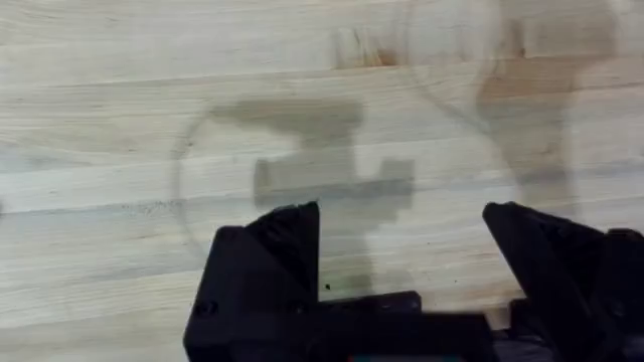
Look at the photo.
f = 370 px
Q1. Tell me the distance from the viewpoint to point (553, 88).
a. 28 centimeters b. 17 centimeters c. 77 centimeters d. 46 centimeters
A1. d.

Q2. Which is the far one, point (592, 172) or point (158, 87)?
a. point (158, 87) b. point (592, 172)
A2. b.

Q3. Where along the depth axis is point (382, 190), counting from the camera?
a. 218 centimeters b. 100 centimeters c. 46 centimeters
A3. c.

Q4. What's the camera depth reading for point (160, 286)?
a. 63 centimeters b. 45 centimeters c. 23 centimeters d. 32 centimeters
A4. b.

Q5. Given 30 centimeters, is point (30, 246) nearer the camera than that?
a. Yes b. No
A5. b.

